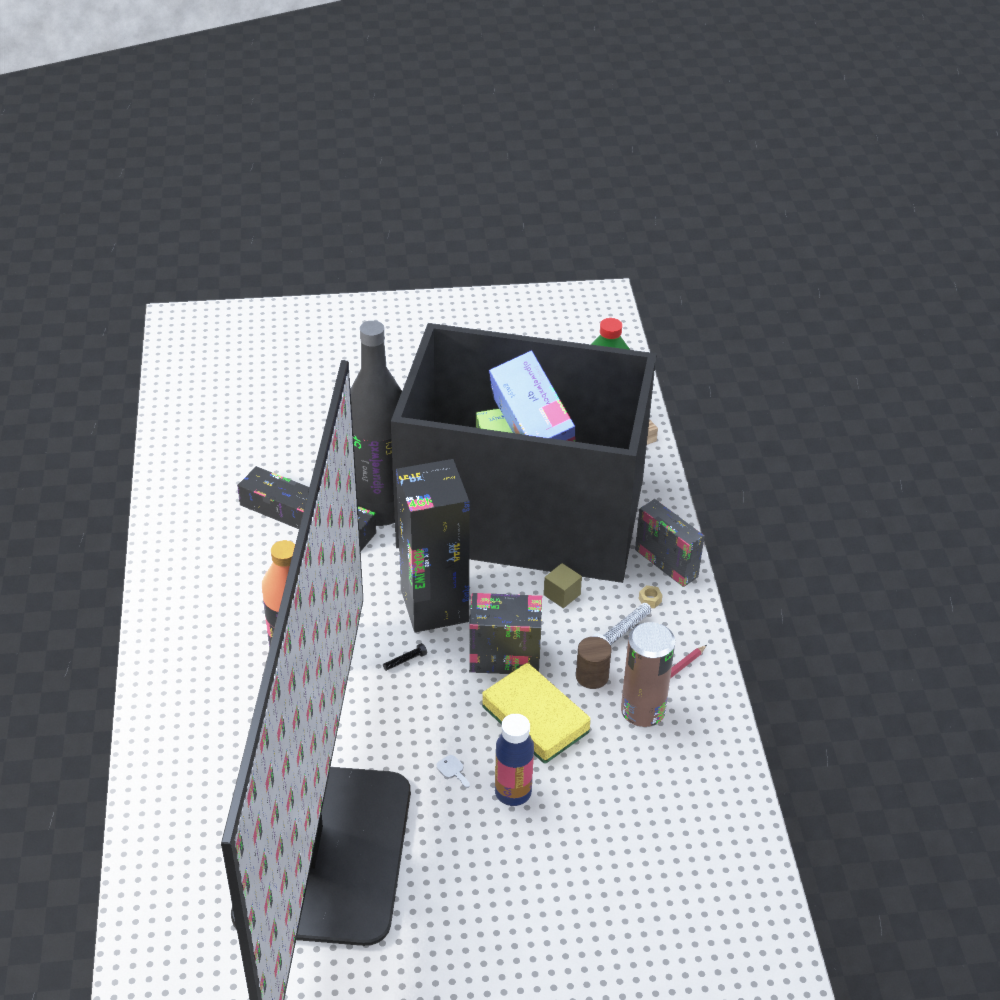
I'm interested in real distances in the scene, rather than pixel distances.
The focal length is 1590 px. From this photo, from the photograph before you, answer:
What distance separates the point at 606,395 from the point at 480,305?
0.447m

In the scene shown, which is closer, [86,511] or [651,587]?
[651,587]

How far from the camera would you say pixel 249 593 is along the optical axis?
2025 mm

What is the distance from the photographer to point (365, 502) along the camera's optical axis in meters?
2.092

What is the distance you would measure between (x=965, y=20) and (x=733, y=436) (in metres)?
2.010

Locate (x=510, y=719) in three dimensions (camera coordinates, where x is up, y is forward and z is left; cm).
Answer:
(-23.9, 173.4, -1.1)

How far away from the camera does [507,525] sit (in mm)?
2018

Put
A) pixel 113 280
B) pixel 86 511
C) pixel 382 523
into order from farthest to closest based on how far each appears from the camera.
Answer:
pixel 113 280 > pixel 86 511 > pixel 382 523

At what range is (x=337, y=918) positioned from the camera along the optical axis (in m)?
1.679

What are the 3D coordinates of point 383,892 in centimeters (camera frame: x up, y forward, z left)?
(-41.9, 170.2, 12.4)

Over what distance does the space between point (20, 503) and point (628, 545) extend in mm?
1512

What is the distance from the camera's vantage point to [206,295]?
11.740 feet

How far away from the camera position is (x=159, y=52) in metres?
4.371

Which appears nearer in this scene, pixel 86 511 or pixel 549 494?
pixel 549 494

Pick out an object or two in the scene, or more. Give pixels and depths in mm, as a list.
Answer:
- nut (650, 592): 2029 mm
- box (504, 632): 1883 mm

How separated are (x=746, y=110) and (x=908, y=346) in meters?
1.022

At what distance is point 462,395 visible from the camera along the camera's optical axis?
7.010ft

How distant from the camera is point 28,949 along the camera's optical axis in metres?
2.396
